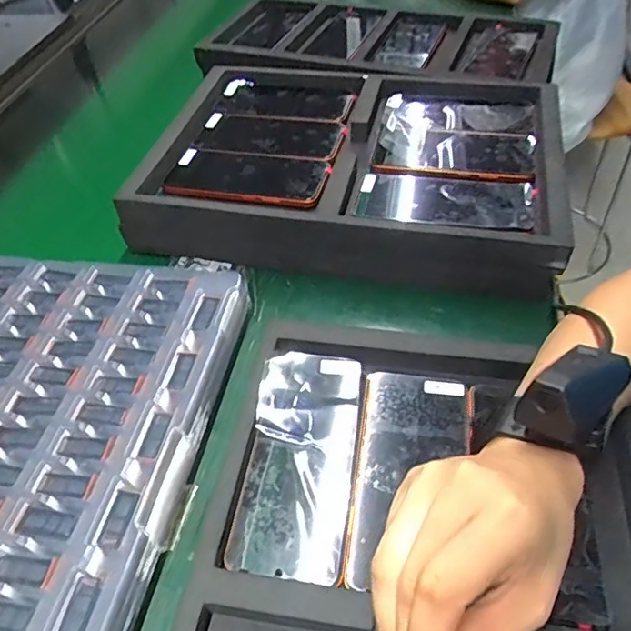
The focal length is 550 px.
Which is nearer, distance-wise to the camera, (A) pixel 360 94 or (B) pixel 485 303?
(B) pixel 485 303

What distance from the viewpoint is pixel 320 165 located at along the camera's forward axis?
59.8cm

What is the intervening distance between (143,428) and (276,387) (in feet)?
0.331

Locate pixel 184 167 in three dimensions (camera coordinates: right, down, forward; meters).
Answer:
(-0.146, -0.164, 0.615)

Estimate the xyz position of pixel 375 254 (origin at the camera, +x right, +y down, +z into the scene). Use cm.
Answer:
(5.6, -5.8, 52.3)

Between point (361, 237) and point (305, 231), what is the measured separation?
0.053 metres

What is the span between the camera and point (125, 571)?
13.40 inches

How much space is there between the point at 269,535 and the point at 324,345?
0.156 metres

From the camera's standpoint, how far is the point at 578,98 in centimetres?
108.6

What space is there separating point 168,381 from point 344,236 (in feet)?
0.681

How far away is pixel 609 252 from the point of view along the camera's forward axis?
1.554m

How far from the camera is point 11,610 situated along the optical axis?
325 millimetres

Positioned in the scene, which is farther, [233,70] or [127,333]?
[233,70]

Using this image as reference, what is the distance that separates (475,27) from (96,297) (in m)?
0.681

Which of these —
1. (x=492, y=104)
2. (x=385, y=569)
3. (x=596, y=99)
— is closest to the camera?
(x=385, y=569)

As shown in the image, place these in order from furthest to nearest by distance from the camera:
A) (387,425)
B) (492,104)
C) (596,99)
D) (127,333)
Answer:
1. (596,99)
2. (492,104)
3. (127,333)
4. (387,425)

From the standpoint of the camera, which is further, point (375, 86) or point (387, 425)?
point (375, 86)

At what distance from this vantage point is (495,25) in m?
0.809

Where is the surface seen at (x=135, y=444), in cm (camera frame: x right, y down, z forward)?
(-12.8, 9.1, 39.2)

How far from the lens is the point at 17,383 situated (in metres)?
0.437

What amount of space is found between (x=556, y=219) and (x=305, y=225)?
0.231 m

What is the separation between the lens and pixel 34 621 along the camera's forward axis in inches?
12.41

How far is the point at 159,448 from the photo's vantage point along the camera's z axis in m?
0.387
